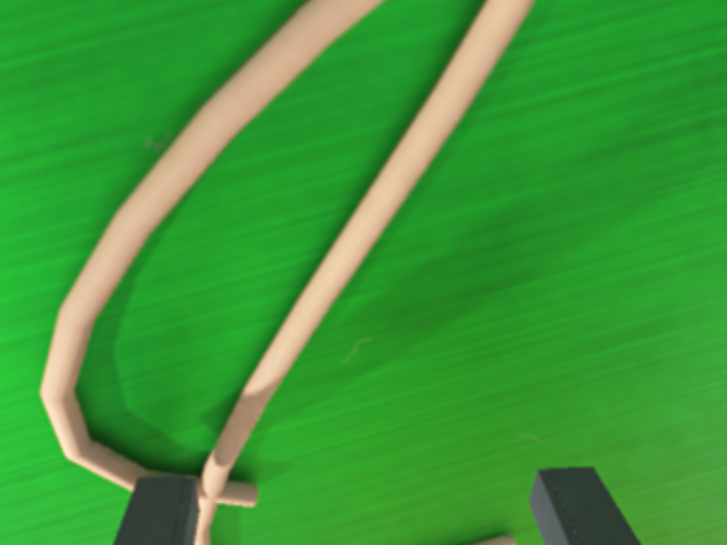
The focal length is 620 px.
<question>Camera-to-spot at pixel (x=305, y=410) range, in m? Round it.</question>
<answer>0.12 meters</answer>
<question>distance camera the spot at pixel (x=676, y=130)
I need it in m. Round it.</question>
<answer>0.10 meters</answer>
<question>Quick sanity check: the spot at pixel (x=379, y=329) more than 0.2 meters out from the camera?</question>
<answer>no</answer>
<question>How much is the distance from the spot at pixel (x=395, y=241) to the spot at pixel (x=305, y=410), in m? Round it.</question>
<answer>0.04 meters</answer>
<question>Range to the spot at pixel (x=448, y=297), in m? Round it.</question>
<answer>0.11 meters</answer>
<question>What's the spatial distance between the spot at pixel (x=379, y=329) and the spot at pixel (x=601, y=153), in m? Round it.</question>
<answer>0.04 meters</answer>
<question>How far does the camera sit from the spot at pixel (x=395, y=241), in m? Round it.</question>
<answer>0.10 meters</answer>
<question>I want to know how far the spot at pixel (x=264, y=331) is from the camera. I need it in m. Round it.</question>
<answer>0.10 meters</answer>
